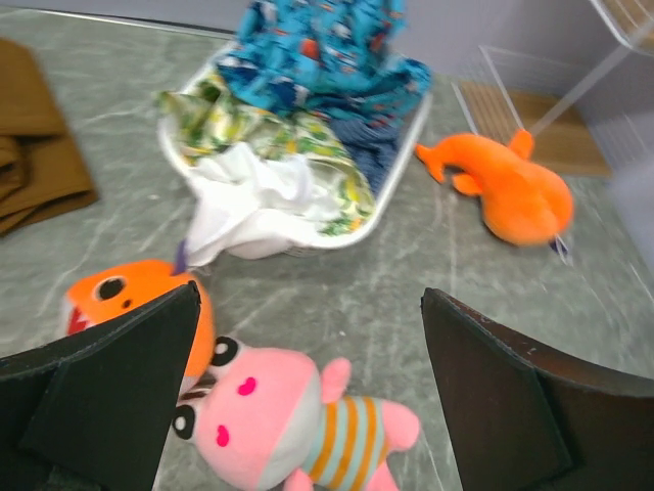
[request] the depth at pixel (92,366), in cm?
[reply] Pixel (92,366) sits about 8.3 centimeters away.
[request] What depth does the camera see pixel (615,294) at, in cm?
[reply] Depth: 62.2 centimeters.
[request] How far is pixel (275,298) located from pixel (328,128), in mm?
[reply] My estimate is 198 millimeters.
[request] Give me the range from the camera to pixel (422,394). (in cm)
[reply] Its depth is about 44.3 centimeters.
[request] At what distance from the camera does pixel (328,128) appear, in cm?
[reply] It's about 45.1 centimeters away.
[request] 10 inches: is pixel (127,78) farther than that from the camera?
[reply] Yep
